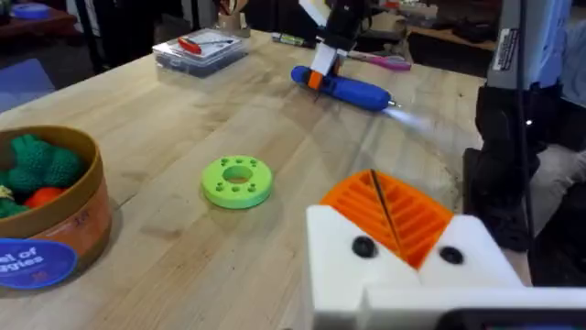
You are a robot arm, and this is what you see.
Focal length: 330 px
estimated depth of the screwdriver seen at (343, 89): 25.6 inches.
sensor-to-point (95, 126) distance: 20.6 inches.
which nearer point (529, 231) vs point (78, 274): Point (78, 274).
proximity winner point (92, 33) vs point (504, 162): Point (504, 162).
the screwdriver seen at (343, 89) / point (92, 33) distance: 100.9 inches.
lens-to-point (135, 267) distance: 12.9 inches.
